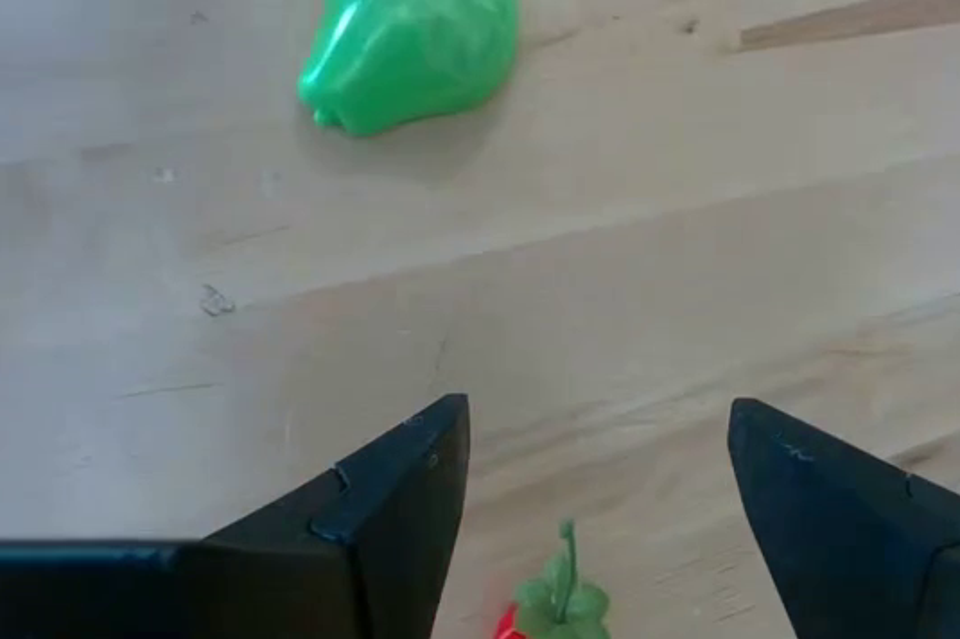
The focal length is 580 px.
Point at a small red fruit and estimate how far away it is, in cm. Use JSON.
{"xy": [549, 612], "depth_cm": 14.8}
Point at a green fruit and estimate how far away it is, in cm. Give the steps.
Pixel: (410, 63)
Opposite edges: (302, 68), (512, 68)
Apparent size = 512 - 302 = 210 px
True size ~ 5.3 cm
Distance = focal length * true size / apparent size = 580 * 5.3 / 210 = 14.6 cm
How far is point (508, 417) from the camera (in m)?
0.16
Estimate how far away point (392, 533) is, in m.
0.07
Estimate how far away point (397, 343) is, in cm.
15.2
